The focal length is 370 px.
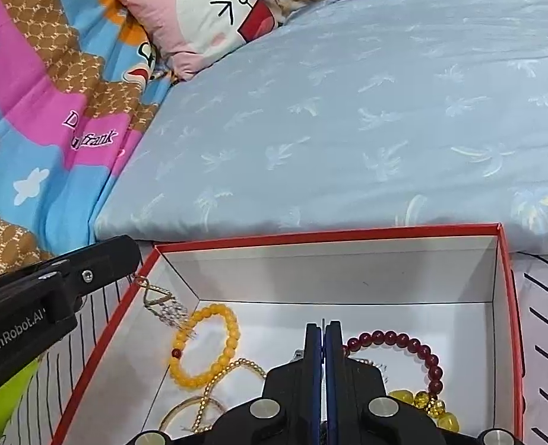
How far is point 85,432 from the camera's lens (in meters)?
0.181

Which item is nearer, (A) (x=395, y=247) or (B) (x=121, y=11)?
(A) (x=395, y=247)

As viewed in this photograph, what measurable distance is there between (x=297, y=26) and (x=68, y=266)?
0.823 m

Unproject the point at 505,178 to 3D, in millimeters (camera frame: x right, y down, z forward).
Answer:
(155, -32, 213)

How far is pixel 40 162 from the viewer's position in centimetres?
46.8

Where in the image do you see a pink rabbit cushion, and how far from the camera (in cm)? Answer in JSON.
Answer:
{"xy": [210, 7], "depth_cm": 74.7}

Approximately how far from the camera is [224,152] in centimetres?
39.8

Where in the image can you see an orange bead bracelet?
(204,348)

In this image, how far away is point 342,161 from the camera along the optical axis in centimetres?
30.0

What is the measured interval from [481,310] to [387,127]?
0.188 metres

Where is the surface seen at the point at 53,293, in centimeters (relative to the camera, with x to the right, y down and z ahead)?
(-7.0, 2.1, 9.8)

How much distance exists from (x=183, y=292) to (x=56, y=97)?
500mm

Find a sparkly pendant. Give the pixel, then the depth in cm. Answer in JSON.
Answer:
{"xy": [165, 307], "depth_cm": 26.4}

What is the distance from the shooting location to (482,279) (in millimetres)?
180

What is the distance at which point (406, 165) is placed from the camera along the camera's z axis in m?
0.265

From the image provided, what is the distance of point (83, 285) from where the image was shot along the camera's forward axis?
0.135 m

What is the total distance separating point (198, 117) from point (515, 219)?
1.481 ft

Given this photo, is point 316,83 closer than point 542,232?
No

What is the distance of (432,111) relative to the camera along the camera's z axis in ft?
1.017

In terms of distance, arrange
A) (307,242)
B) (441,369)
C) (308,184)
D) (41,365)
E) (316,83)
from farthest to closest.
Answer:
1. (316,83)
2. (41,365)
3. (308,184)
4. (307,242)
5. (441,369)

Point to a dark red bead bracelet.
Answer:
[403, 351]
